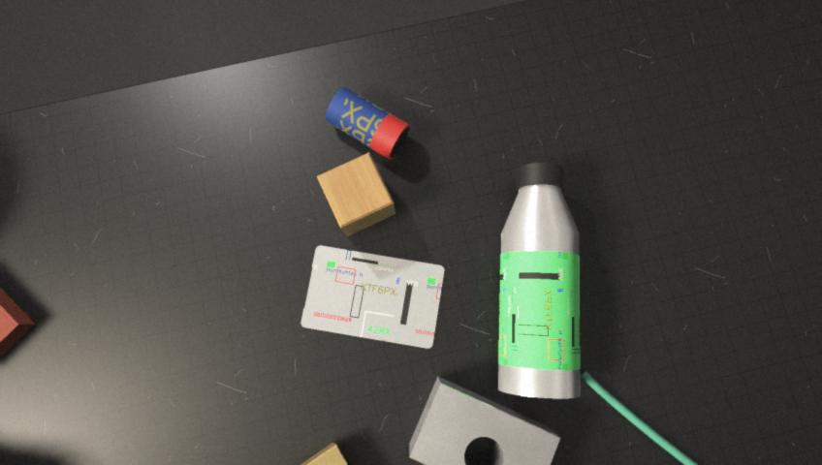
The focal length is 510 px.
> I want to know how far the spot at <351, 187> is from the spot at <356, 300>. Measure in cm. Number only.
8
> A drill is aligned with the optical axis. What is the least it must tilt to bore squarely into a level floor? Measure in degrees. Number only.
9
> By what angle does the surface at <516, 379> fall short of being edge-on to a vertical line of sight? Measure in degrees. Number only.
45
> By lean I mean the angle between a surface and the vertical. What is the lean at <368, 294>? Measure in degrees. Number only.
90
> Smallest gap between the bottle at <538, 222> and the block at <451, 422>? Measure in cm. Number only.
1
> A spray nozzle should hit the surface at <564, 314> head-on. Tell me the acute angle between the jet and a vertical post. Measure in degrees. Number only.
24
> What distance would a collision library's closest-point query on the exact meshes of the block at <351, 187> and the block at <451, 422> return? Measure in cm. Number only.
11
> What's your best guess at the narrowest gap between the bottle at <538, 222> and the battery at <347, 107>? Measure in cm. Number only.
7
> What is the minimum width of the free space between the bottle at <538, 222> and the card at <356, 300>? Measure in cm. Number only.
4
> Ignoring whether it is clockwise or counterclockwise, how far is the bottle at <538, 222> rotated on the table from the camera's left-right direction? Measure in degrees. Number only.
87
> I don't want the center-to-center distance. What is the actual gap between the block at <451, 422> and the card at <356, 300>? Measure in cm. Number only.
2
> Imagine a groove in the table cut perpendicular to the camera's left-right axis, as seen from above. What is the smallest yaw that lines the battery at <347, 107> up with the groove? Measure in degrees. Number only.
58
